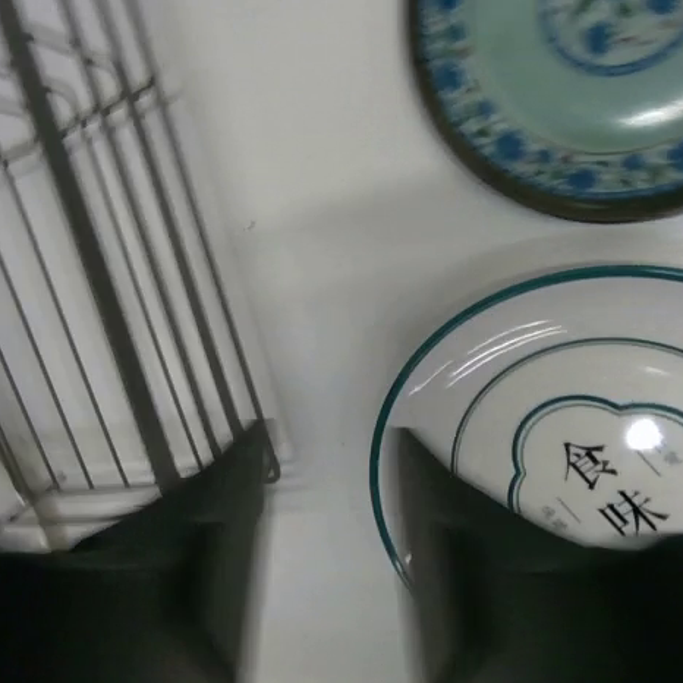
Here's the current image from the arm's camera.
right or left: where does the dish rack at (52, 315) have to go to get to the white plate at (614, 400)?
1: right
2: left
1: right
As the camera sees it, how much left or right, up or down, and forward or back does the green-rimmed plate at (598, 107) need to travel to get to the dish rack at (52, 315)?
1: left: 26.8 centimeters; down: 6.6 centimeters; forward: 14.1 centimeters
2: right: 26.8 centimeters; up: 6.6 centimeters; forward: 14.1 centimeters
3: left: 26.8 centimeters; up: 6.6 centimeters; forward: 14.1 centimeters
4: right: 26.8 centimeters; down: 6.6 centimeters; forward: 14.1 centimeters
1: left: 26.8 centimeters; down: 6.6 centimeters; forward: 14.1 centimeters
Tell me whether the green-rimmed plate at (598, 107) needs to go down or up in the image to reach the white plate at (614, 400).
1: down
2: up
1: down
With respect to the camera, is the white plate at (614, 400) moved farther or closer when it's brought to the dish rack at (52, 315)?
1: farther
2: closer
1: farther
